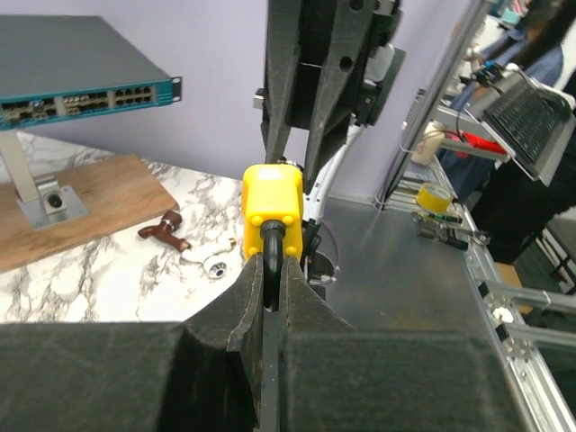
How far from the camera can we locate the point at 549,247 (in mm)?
2370

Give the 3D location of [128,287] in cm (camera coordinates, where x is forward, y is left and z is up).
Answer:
(63.0, 29.1, -12.1)

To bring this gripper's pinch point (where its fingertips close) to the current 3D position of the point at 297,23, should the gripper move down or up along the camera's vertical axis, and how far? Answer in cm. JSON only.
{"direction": "up", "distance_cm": 13.7}

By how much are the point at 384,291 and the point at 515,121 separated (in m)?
0.41

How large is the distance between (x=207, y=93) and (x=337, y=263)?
0.49 metres

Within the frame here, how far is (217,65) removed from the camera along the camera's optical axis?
771mm

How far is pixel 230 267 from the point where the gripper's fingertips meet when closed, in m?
0.58

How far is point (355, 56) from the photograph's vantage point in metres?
0.21

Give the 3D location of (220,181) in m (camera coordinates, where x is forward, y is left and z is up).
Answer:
(0.907, 0.179, 0.100)

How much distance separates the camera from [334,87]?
0.21m

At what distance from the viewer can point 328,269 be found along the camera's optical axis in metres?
0.77

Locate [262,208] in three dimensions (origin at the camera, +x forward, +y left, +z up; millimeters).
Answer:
(146, 12, 5)

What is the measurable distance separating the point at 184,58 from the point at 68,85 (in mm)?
337

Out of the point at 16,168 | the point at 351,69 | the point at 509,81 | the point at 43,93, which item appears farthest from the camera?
the point at 509,81

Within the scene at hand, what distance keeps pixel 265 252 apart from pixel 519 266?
258.5 centimetres

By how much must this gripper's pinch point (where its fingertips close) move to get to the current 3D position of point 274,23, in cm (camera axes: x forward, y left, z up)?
(6.3, 0.4, 13.8)

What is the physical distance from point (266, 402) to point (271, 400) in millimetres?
27

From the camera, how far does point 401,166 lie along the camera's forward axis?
0.89 meters

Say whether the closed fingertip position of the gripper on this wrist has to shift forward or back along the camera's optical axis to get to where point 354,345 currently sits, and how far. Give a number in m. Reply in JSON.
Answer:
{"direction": "back", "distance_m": 0.115}

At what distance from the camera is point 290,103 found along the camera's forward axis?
0.22m

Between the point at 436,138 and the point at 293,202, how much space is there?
112.3 centimetres

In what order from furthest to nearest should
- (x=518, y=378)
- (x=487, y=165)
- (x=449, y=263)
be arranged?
(x=487, y=165) > (x=449, y=263) > (x=518, y=378)

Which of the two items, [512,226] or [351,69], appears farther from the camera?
[512,226]

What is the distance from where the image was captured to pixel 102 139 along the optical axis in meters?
0.90

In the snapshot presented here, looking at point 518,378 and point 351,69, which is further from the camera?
point 518,378

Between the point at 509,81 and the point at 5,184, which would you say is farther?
the point at 509,81

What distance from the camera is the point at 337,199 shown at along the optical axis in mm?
962
